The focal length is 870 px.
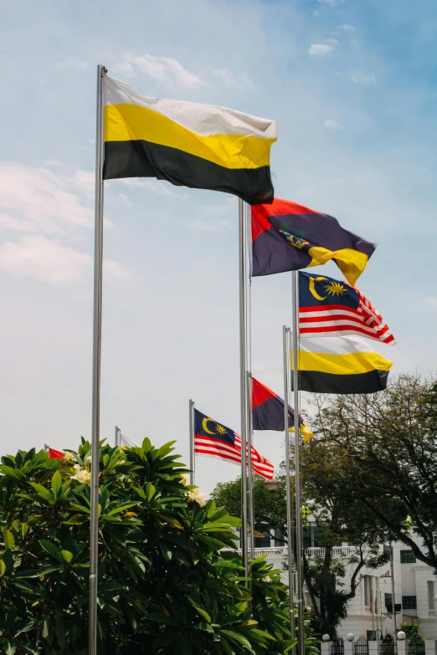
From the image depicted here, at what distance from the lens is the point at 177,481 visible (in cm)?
997

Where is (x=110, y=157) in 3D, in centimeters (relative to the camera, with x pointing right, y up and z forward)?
(-111, 174, 891)

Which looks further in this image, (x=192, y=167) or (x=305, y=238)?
(x=305, y=238)

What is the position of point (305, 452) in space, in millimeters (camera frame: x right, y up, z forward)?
(3366, -4879, 33844)

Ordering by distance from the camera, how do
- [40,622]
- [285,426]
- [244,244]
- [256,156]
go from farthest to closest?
[285,426]
[244,244]
[256,156]
[40,622]

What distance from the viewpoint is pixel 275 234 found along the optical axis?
44.5 ft

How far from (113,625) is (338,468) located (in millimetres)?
24232

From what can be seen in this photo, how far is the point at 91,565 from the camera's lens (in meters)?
7.75

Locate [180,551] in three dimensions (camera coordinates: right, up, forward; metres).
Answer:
(-0.40, -2.36, 9.17)

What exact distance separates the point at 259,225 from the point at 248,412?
134 inches

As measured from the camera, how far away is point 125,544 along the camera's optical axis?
339 inches

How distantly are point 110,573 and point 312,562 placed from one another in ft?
154

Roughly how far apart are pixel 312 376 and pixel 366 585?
183 ft

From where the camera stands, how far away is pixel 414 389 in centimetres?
3222

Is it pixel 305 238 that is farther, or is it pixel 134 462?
pixel 305 238

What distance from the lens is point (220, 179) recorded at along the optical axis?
9.62 metres

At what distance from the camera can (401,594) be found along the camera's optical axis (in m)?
71.5

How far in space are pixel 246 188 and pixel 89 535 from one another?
13.6 ft

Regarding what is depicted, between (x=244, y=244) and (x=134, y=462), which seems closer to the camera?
(x=134, y=462)

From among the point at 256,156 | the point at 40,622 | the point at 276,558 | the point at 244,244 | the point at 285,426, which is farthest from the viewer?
the point at 276,558

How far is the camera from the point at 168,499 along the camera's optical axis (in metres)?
9.23

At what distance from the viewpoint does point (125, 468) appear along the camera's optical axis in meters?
9.69

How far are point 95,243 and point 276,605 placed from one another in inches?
282
